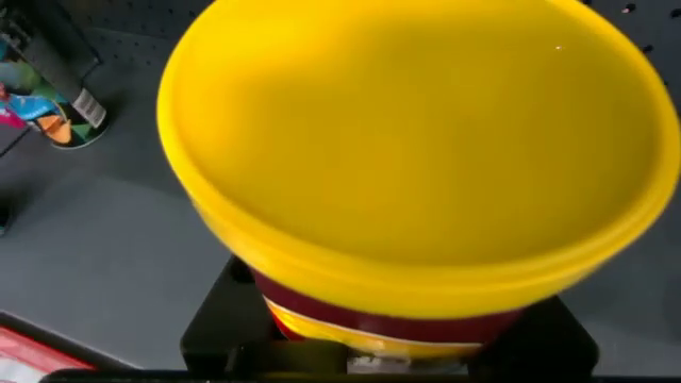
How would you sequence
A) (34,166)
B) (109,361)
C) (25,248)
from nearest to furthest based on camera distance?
1. (109,361)
2. (25,248)
3. (34,166)

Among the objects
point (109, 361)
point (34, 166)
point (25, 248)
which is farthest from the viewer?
point (34, 166)

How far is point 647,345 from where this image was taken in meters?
0.242

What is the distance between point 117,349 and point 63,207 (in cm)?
15.6

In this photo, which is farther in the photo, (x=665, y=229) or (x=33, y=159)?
(x=33, y=159)

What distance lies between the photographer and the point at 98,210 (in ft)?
1.041

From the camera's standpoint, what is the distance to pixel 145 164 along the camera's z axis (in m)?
0.345

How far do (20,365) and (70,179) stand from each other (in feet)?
0.542

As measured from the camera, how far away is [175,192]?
1.069 ft

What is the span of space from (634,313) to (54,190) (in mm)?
500

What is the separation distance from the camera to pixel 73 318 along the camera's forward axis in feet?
0.858

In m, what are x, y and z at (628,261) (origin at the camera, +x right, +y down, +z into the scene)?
(0.226, 0.055, 0.275)

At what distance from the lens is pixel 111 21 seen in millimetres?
386

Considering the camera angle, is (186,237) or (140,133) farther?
(140,133)

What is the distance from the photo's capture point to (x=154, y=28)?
0.375 m

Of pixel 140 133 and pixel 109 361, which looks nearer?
pixel 109 361

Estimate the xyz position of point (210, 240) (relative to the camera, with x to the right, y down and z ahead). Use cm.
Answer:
(-11.1, 4.2, 29.6)

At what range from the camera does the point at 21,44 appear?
280mm

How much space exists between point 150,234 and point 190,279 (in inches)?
2.39

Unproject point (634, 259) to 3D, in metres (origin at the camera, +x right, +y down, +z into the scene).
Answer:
(0.231, 0.054, 0.275)

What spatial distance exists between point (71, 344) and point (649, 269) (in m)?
0.437

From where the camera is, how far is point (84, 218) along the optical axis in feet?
1.026

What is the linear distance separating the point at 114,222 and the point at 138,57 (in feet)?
0.713
